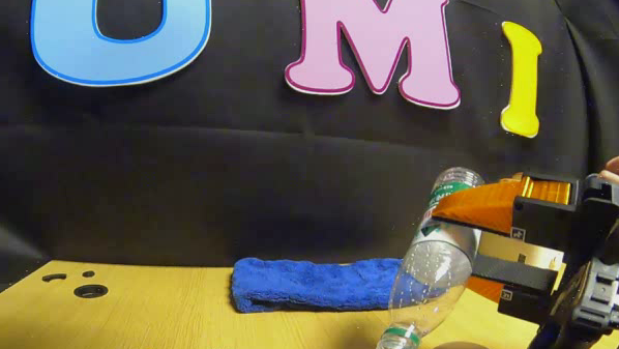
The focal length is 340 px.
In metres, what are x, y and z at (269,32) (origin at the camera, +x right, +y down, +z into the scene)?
(-0.040, -0.235, 0.444)

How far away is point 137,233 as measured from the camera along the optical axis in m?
0.481

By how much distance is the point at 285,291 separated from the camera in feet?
1.355

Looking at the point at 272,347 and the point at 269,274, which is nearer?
the point at 272,347

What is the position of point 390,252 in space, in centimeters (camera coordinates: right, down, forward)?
(16.4, 15.7, 60.2)

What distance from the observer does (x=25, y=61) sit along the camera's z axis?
32.1 cm

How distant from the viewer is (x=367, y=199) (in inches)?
21.80

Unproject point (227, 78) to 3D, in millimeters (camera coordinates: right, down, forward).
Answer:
(-107, -155, 437)

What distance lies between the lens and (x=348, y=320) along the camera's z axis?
38.7cm

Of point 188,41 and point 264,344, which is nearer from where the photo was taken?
point 264,344

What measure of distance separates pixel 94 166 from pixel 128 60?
0.192m

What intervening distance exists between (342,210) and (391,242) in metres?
0.135

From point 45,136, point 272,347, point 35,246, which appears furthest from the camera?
point 35,246

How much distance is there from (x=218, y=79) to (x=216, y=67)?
19mm

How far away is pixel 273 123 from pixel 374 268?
0.324 metres

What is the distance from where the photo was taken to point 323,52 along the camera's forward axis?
0.471 m

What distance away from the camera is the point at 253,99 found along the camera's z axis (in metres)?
0.456

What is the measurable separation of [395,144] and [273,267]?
304mm

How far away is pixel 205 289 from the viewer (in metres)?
0.450

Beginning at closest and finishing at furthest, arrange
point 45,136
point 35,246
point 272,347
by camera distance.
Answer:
point 272,347 → point 45,136 → point 35,246

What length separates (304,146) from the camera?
1.633ft

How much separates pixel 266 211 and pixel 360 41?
1.126 feet

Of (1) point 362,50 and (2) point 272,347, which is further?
(1) point 362,50
